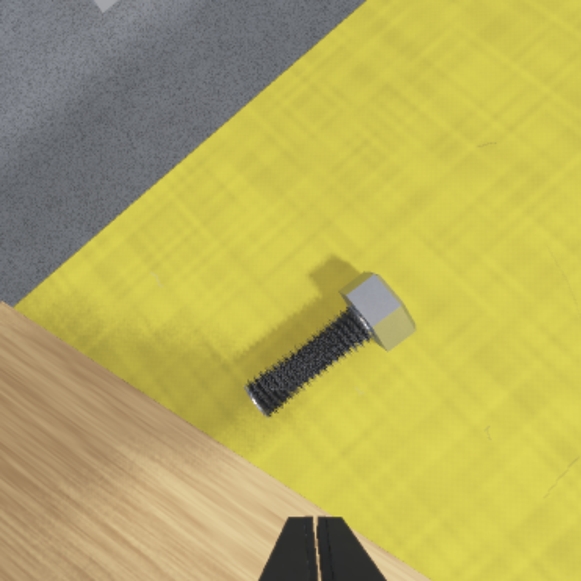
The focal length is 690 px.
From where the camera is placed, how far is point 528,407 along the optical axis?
0.783 feet

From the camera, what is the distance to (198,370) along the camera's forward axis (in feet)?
0.871

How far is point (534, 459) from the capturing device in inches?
9.19

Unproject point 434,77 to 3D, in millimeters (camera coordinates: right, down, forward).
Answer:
(59, -87, 285)

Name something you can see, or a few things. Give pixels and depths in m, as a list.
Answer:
- bolt (354, 326): 0.241 m

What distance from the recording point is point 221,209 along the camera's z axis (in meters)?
0.286

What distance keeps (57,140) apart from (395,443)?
1.172 m

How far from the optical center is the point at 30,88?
1.314 metres

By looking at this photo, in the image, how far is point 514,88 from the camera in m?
0.277

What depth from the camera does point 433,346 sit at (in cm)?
25.1

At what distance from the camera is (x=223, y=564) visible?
0.241 m

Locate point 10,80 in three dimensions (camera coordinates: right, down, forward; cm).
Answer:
(-55.3, -41.4, 133.0)
